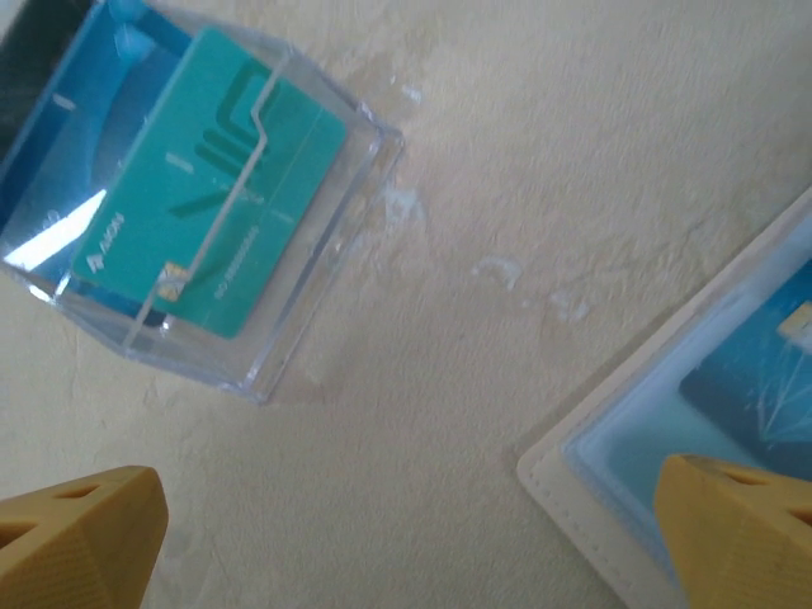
**Which side of the blue plastic card near column 64, row 146, left or right from the camera's view, can a gripper come in from sideways with no risk of bumping the teal plastic card near column 209, row 190?**
left

**Splitting the image down the middle and listing items per half, on which half's list, left or right, does the teal plastic card near column 209, row 190 not appear?**
right

**Pushing the blue plastic card near column 64, row 146 from its right side in the image, would it travel toward the middle or the edge of the photo?**
the edge

